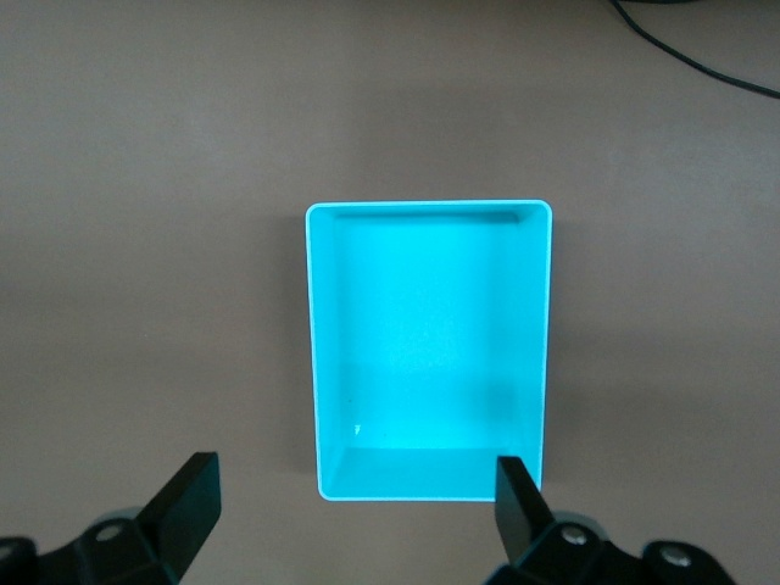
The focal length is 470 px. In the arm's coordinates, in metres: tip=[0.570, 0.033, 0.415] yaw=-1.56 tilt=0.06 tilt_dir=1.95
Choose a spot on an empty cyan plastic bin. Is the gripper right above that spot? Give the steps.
Empty cyan plastic bin: at (427, 349)
Going straight down, the gripper lands at: (400, 296)
Error right in the picture ≈ 0.032 m
Error up in the picture ≈ -0.064 m
Picture right, in the arm's axes = (cos(yaw), sin(yaw)) = (cos(-1.56), sin(-1.56)) = (0.011, -1.000)
Picture up, in the arm's axes = (-sin(yaw), cos(yaw)) = (1.000, 0.011)
Move = error right * picture right + error up * picture up = 0.032 * (0.011, -1.000) + (-0.064) * (1.000, 0.011) = (-0.064, -0.033) m
Target = tip + move = (0.570, 0.033) + (-0.064, -0.033) = (0.506, 0.000) m
Length of the move = sqrt((-0.064)^2 + (-0.033)^2) = 0.072 m
Lined up (within 0.02 m)? 0.072 >= 0.02, so no
